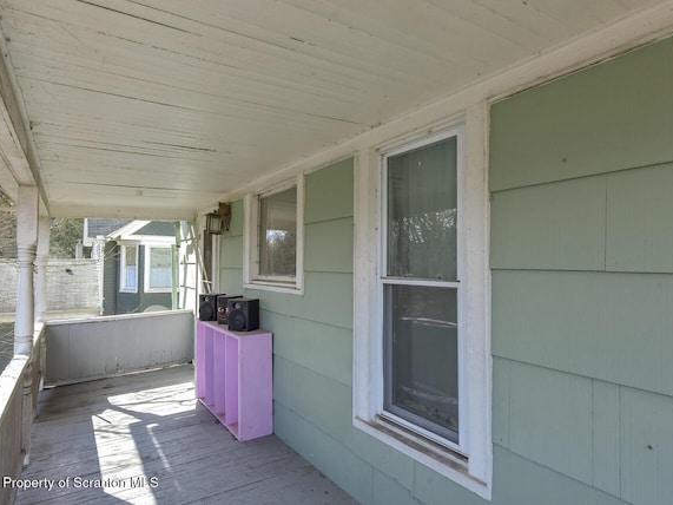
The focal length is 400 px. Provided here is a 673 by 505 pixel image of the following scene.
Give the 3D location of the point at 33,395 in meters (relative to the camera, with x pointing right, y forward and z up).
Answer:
(-2.95, 3.84, -1.39)

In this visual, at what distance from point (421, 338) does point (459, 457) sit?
58 centimetres

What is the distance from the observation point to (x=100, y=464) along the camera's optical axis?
3.05 metres

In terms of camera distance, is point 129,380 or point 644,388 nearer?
point 644,388

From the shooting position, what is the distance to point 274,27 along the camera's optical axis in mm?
1314

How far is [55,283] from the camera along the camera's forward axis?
8.53m

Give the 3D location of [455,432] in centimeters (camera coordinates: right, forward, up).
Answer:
(57, 193, -87)

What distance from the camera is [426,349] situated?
6.91ft

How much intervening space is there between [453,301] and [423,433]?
726mm

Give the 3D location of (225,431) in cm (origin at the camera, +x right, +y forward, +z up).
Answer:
(-101, 362, -163)

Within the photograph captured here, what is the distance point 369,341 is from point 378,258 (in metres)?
0.50

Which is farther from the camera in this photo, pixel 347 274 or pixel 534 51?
pixel 347 274

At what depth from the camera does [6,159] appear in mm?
2256

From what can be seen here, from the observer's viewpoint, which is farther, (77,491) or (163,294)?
(163,294)

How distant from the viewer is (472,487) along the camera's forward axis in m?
1.73

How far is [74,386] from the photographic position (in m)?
5.10

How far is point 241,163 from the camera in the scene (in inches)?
124

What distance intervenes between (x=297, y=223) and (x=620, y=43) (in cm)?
225

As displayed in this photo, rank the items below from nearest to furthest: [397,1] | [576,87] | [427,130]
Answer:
1. [397,1]
2. [576,87]
3. [427,130]

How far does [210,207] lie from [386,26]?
4.38m

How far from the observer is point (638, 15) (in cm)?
125

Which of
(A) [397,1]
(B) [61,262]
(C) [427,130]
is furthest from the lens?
(B) [61,262]

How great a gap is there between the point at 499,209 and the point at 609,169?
1.35 ft
